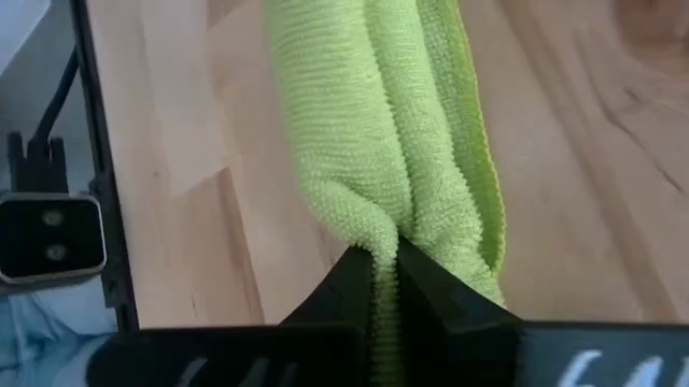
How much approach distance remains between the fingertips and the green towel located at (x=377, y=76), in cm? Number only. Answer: 1.8
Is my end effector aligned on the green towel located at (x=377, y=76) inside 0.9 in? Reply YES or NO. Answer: NO
